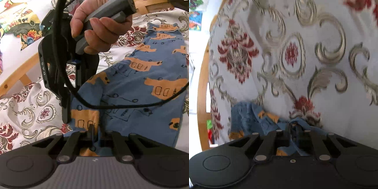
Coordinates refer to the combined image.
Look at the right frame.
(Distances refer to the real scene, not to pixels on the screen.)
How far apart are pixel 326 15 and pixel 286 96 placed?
153 mm

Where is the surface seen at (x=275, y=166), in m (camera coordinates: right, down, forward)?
(-0.005, 0.038, 0.049)

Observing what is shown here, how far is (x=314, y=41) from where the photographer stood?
5.25 inches

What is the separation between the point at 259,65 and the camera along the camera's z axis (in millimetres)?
250

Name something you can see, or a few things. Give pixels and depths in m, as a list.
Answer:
- pants (250, 116): 0.252 m

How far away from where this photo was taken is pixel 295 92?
0.188 metres

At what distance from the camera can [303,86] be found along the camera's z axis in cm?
17.2

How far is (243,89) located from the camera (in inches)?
11.71

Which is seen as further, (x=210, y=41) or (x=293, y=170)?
(x=210, y=41)

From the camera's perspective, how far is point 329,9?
102 mm

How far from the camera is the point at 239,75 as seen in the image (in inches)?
11.74

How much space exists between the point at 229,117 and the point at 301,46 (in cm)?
29.3

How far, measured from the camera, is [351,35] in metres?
0.096

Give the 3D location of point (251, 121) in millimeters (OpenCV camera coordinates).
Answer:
(-79, 66, 252)

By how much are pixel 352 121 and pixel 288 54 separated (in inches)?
5.78

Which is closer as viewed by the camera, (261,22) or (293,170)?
(293,170)

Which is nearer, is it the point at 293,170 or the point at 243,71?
the point at 293,170

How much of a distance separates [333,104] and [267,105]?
6.11 inches
